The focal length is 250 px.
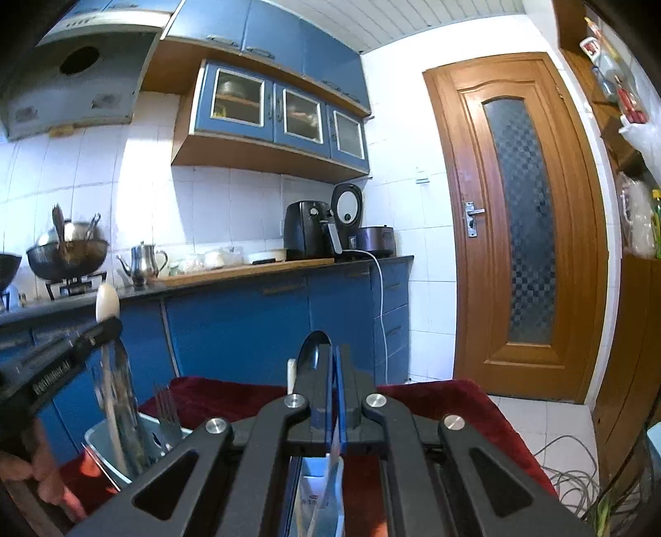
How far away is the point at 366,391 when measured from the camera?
0.281ft

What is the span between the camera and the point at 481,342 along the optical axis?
114.4 cm

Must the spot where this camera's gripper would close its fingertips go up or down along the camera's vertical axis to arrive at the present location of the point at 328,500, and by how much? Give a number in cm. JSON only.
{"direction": "down", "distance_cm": 9.3}

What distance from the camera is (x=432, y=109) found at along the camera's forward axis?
111.3cm

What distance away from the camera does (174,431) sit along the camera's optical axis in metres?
0.137

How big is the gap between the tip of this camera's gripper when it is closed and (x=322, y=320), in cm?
78.0

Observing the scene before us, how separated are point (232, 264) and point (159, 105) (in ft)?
3.001

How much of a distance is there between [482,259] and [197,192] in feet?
4.618

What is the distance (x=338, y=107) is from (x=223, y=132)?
2.655ft

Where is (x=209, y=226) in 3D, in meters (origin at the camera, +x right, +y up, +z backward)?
(-0.566, 0.277, -1.059)

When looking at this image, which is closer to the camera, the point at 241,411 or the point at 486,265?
the point at 241,411

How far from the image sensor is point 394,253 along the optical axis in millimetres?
1406

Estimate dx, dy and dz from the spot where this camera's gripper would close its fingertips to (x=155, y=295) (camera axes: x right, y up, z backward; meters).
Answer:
(-0.409, 0.016, -0.356)

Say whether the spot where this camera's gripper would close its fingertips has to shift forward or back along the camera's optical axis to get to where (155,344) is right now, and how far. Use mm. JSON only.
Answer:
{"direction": "forward", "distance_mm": 357}

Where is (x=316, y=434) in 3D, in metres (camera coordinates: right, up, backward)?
(-0.004, -0.045, -0.068)

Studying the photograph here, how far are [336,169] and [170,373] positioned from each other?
128.1 cm

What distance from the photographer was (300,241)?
1.121m

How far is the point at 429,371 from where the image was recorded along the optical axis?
4.581 feet

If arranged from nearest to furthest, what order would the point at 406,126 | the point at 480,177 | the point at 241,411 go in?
the point at 241,411, the point at 480,177, the point at 406,126

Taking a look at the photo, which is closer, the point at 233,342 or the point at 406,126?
the point at 233,342

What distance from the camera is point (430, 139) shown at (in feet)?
3.847

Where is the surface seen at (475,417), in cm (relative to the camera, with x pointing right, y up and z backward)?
(19.4, -17.6, -26.8)

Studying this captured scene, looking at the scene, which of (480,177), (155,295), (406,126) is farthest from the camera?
(406,126)

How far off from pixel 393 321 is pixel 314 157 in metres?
0.928

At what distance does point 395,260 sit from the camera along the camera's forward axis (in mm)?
1269

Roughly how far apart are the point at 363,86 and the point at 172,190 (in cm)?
135.4

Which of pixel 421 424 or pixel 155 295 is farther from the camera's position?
pixel 155 295
